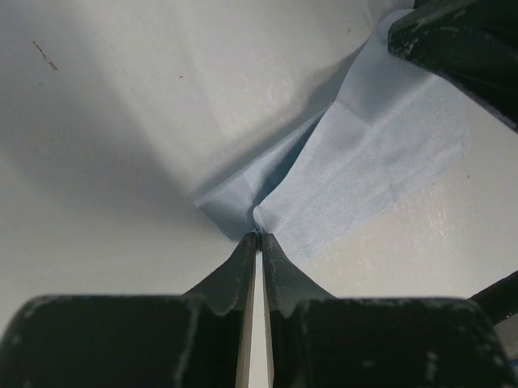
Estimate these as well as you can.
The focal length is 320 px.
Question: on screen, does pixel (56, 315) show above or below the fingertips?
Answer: below

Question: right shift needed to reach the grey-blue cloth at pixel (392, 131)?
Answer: yes

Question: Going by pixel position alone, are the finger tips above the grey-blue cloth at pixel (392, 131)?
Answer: no

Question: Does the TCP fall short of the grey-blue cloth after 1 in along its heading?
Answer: yes

